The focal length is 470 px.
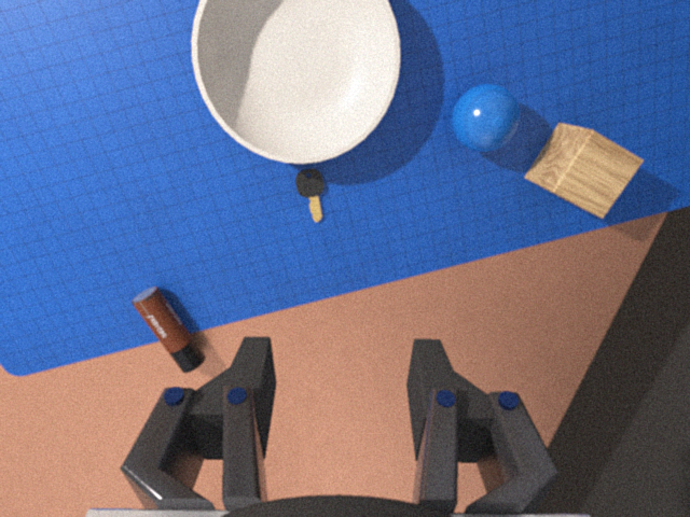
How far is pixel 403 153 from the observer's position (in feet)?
1.103

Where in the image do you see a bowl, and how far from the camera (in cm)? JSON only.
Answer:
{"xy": [297, 72], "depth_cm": 30.6}

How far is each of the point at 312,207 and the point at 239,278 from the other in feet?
0.264

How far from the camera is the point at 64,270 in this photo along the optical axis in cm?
34.9

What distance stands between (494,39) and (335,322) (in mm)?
238

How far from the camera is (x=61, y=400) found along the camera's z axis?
0.392 m

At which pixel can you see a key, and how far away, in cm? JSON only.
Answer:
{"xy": [311, 190], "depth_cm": 33.8}

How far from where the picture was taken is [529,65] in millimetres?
320

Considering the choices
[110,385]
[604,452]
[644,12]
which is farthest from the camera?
[604,452]

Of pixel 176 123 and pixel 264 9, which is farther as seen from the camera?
pixel 176 123

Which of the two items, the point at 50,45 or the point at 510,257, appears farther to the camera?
the point at 510,257

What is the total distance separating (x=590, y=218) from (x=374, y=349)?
7.96 inches

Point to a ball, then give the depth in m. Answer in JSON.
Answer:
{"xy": [485, 117], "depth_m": 0.290}

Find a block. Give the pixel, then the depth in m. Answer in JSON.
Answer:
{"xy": [583, 168], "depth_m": 0.305}

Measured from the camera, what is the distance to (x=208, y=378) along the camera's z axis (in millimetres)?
396

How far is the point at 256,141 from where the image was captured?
0.301 meters

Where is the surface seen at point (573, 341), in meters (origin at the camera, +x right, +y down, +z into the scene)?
(0.201, 0.074, 0.412)

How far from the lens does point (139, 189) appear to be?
330mm

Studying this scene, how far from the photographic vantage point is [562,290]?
0.391 metres

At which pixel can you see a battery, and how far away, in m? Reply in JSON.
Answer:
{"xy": [168, 330], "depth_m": 0.352}

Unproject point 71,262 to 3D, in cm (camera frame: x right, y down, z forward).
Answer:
(-20.2, 0.3, 34.6)

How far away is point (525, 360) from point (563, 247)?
10.8 cm
